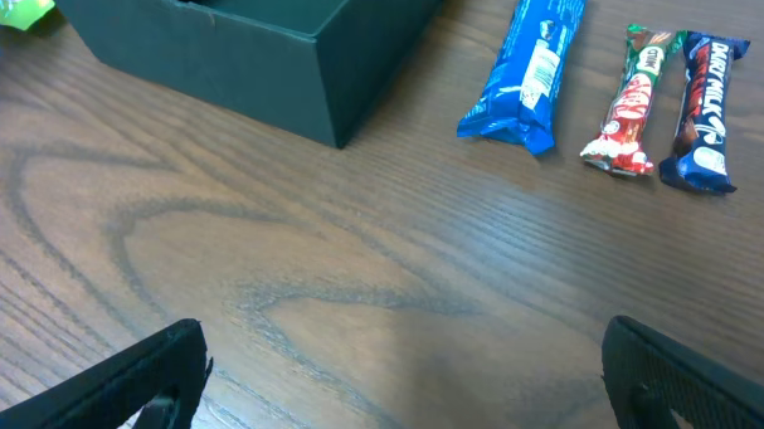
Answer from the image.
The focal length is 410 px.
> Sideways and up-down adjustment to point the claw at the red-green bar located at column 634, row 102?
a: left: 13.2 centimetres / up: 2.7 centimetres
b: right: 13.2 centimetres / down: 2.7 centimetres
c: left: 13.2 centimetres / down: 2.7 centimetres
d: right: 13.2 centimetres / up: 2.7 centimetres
d
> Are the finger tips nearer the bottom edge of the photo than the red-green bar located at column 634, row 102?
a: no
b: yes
b
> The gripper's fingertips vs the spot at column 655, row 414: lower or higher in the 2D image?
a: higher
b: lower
a
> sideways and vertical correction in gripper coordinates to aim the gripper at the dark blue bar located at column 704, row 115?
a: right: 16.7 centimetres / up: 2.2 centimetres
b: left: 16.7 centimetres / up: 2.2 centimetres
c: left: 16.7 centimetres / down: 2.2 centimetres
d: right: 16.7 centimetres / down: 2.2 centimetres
a
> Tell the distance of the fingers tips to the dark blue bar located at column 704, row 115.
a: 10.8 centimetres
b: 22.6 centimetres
b
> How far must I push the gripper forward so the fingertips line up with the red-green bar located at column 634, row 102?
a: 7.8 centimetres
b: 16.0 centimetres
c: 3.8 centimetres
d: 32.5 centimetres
b
